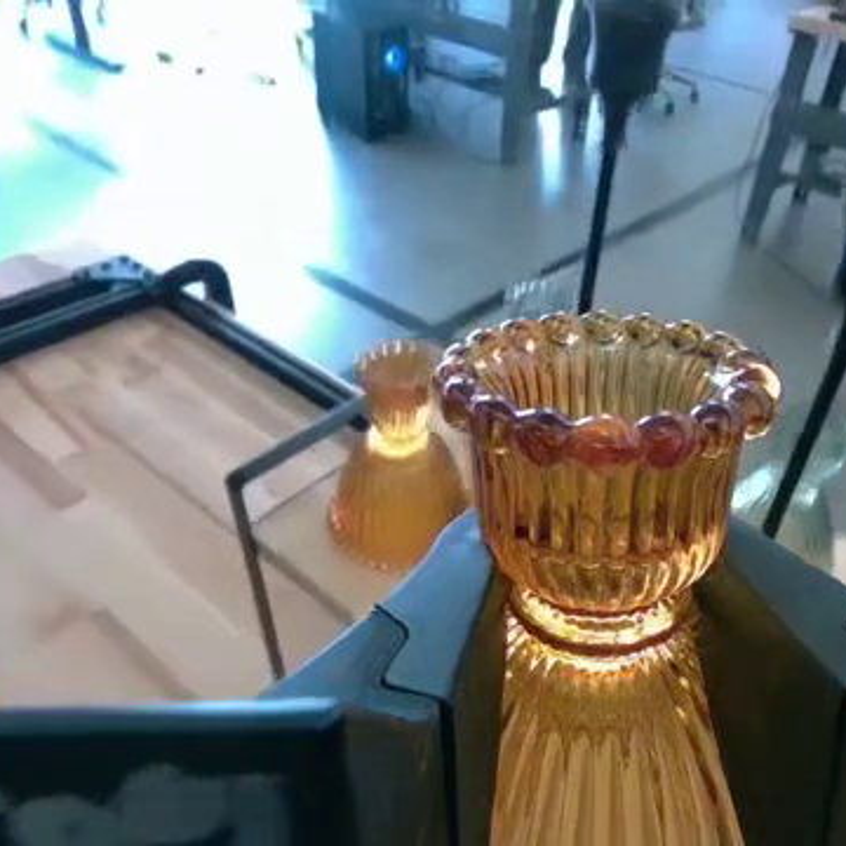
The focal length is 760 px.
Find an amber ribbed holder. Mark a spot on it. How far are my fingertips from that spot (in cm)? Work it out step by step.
Where the fingertips would meet: pixel (609, 545), depth ≈ 10.9 cm
Amber ribbed holder: pixel (403, 497), depth ≈ 34.2 cm
Ahead = object depth − fingertip depth = 34.2 − 10.9 = 23.3 cm
Right of the fingertips ≈ -7.0 cm
Down from the fingertips ≈ 1.8 cm
Straight-line distance = √(ahead² + right² + down²) = √(23.3² + (-7.0)² + 1.8²) = 24.4 cm
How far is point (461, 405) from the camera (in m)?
0.08
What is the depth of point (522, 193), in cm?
316.6
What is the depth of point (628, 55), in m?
0.24
